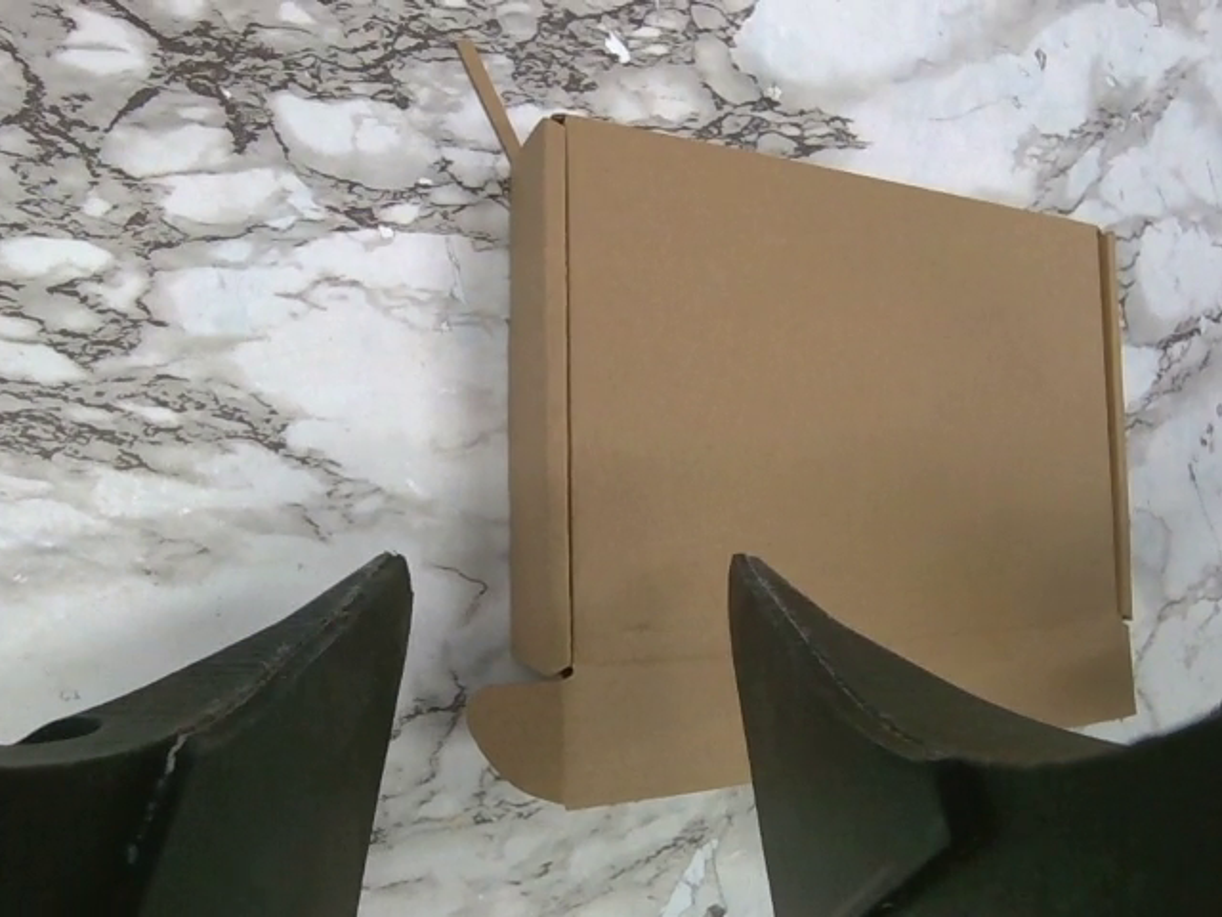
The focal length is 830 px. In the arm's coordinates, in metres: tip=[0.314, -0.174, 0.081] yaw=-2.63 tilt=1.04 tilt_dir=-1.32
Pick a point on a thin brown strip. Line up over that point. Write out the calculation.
Thin brown strip: at (466, 46)
Where the gripper would land: (467, 571)
Error right in the image: about -0.003 m
Error up in the image: about 0.139 m
Image right, in the arm's axes = (cos(yaw), sin(yaw)) = (cos(-2.63), sin(-2.63)) = (-0.872, -0.490)
Image up, in the arm's axes = (-sin(yaw), cos(yaw)) = (0.490, -0.872)
Move = error right * image right + error up * image up = -0.003 * (-0.872, -0.490) + 0.139 * (0.490, -0.872) = (0.071, -0.120) m
Goal = tip + move = (0.314, -0.174) + (0.071, -0.120) = (0.385, -0.294) m
Length of the move = sqrt(0.071^2 + (-0.120)^2) = 0.139 m
Already lined up (within 0.02 m)? 0.139 >= 0.02, so no
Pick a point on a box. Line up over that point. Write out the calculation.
Box: at (816, 381)
Where the gripper would land: (467, 571)
Error right in the image: about 0.083 m
Error up in the image: about 0.048 m
Image right, in the arm's axes = (cos(yaw), sin(yaw)) = (cos(-2.63), sin(-2.63)) = (-0.872, -0.490)
Image up, in the arm's axes = (-sin(yaw), cos(yaw)) = (0.490, -0.872)
Move = error right * image right + error up * image up = 0.083 * (-0.872, -0.490) + 0.048 * (0.490, -0.872) = (-0.049, -0.083) m
Goal = tip + move = (0.314, -0.174) + (-0.049, -0.083) = (0.265, -0.257) m
Length of the move = sqrt((-0.049)^2 + (-0.083)^2) = 0.096 m
Already lined up (within 0.02 m)? 0.096 >= 0.02, so no
